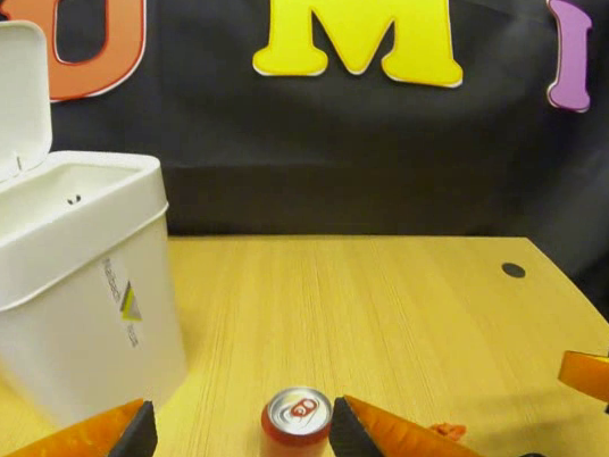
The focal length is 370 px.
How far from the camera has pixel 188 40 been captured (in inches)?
17.73

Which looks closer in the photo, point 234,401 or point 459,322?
point 234,401

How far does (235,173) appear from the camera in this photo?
56.6 cm

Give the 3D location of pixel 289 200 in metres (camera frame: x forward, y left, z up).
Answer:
(0.622, 0.025, 0.055)

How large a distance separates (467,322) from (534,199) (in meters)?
0.349

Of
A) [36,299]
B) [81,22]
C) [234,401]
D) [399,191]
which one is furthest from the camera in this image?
[399,191]

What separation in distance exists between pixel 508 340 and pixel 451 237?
30.8 cm

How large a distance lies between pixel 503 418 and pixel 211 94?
62.4 centimetres

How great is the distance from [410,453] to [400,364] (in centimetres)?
34.8

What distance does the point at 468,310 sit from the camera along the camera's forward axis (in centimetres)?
50.9

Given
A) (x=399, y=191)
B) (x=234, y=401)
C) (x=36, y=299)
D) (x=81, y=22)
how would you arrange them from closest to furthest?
(x=36, y=299) < (x=234, y=401) < (x=81, y=22) < (x=399, y=191)

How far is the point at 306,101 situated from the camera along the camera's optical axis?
51.1 centimetres

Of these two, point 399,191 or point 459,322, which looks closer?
point 459,322

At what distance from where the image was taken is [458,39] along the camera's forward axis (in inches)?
18.55

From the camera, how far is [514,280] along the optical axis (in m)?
0.586

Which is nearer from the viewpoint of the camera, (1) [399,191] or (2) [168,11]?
(2) [168,11]

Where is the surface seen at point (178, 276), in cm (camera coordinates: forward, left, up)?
(55.8, 20.3, -8.8)

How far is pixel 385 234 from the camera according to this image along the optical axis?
70.1cm

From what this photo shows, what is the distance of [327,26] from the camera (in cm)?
45.2

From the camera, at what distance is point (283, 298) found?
0.524 meters

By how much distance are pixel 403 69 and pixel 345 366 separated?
1.565 feet

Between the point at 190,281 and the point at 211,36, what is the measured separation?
43.0 centimetres

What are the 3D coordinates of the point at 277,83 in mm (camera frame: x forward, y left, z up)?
(493, 32, 241)
